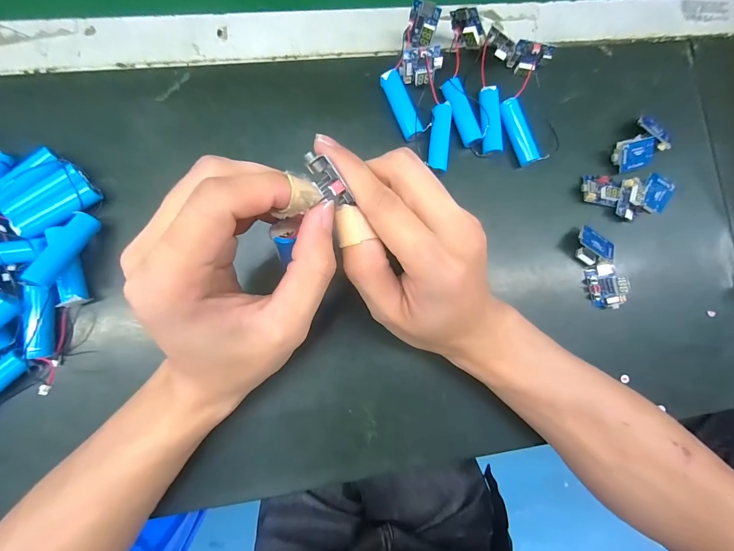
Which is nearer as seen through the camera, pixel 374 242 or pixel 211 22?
pixel 374 242

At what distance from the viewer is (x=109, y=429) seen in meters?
0.17

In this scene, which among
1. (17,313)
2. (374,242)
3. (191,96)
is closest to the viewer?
(374,242)

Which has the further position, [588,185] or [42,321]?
[588,185]

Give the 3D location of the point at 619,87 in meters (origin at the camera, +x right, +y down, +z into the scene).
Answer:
(0.210, -0.157, 0.275)

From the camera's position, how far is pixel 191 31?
0.24 metres

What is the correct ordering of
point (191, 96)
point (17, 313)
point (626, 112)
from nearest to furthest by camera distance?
point (17, 313) → point (191, 96) → point (626, 112)

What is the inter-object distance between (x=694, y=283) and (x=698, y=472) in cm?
14.2

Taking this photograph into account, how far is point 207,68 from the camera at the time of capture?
0.24m

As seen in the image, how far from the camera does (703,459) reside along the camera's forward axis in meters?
0.20

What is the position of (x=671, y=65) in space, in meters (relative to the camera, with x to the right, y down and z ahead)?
(0.259, -0.179, 0.281)

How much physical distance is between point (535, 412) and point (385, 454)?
0.337ft

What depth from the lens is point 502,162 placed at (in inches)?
10.12

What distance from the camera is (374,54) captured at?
10.13 inches

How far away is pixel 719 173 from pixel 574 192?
127 millimetres

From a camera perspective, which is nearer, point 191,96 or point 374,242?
point 374,242

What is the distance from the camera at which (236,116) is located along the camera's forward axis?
24.8 centimetres

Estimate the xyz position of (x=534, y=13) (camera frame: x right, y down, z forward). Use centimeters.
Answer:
(13.9, -21.8, 27.4)

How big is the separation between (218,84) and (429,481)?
441 millimetres

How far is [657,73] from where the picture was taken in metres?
0.28

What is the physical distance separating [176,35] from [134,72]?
0.04m

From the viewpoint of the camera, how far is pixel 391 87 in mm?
242

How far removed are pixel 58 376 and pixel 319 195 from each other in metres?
0.22
